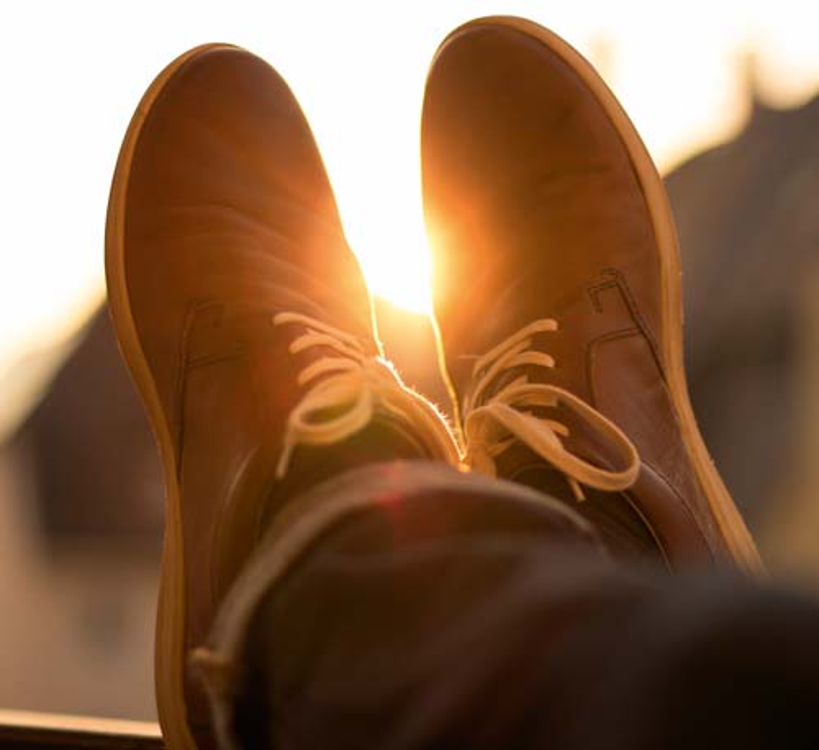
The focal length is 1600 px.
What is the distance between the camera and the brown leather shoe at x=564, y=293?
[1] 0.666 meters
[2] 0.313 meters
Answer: [1] 0.666 meters
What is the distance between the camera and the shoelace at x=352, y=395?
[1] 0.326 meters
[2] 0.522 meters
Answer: [2] 0.522 meters
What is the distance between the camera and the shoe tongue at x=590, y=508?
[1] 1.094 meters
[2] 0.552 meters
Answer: [2] 0.552 meters
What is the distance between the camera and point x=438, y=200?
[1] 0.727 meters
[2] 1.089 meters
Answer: [1] 0.727 meters
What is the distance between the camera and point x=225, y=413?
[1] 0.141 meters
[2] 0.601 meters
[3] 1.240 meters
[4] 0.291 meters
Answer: [2] 0.601 meters
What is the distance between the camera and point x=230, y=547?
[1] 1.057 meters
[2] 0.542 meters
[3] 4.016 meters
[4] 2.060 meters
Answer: [2] 0.542 meters
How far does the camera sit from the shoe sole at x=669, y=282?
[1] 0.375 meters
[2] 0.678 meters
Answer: [2] 0.678 meters
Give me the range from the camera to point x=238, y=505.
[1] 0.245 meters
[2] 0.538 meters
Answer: [2] 0.538 meters
